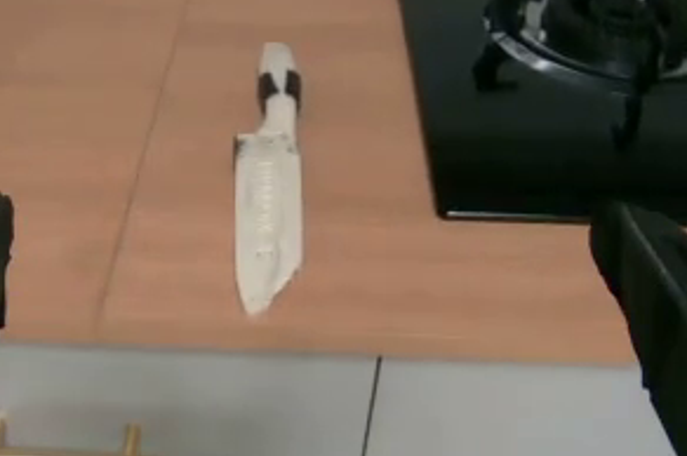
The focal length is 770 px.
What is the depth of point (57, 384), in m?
0.46
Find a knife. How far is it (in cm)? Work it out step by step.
Location: (267, 158)
Edge pixels: (236, 178), (299, 178)
Apparent span = 299 - 236 = 63 px
Real span ≈ 3.9 cm
Distance = focal length × real span / apparent span = 770 × 3.9 / 63 = 47.7 cm
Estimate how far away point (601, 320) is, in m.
0.41
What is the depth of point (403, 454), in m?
0.51
